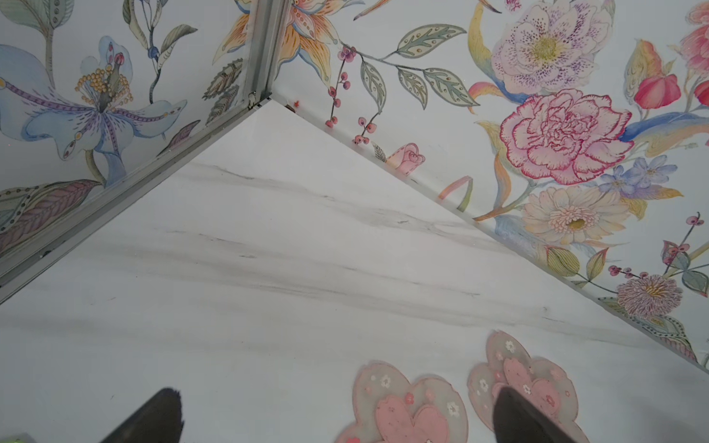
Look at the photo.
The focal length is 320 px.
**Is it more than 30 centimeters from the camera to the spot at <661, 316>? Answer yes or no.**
Yes

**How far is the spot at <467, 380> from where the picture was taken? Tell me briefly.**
Roughly 35.3 centimeters.

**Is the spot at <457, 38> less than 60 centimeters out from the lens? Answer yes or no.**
Yes

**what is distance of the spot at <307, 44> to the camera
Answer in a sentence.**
That's 50.3 centimeters.

